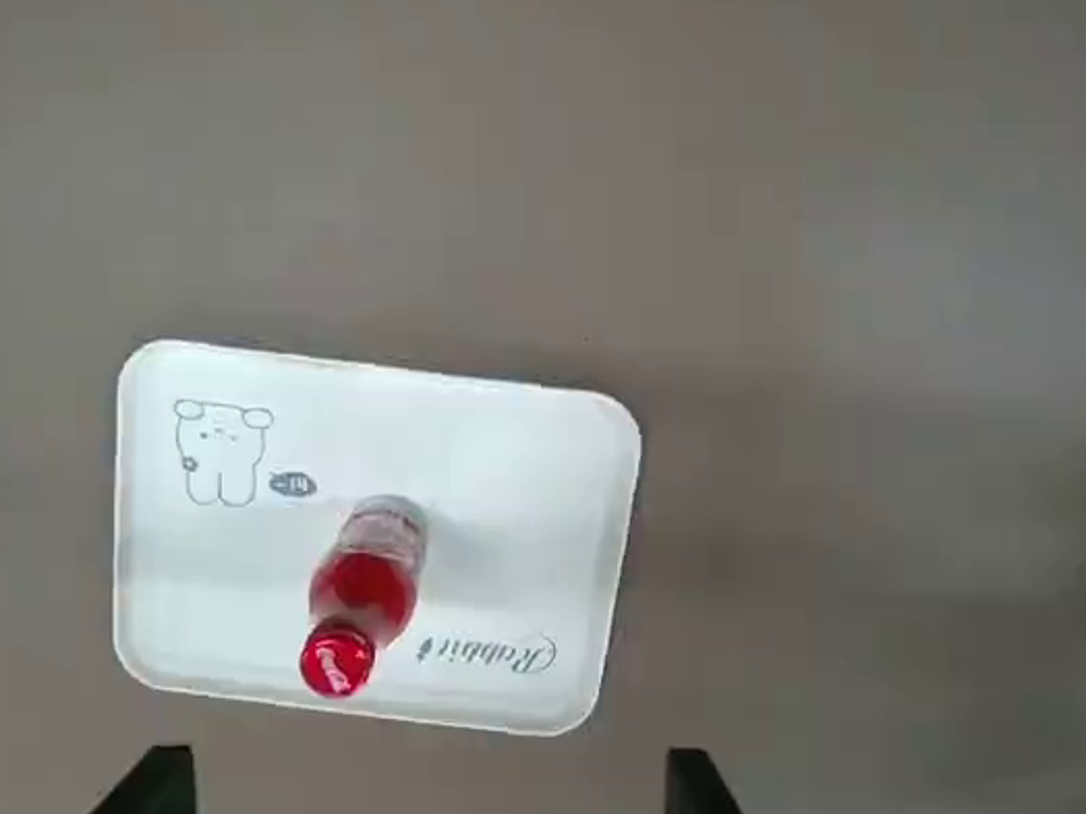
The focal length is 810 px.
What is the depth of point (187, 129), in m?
0.439
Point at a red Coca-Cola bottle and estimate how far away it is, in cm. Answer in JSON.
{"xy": [365, 580], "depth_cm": 36.1}
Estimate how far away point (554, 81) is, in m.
0.431
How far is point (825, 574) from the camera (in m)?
0.497
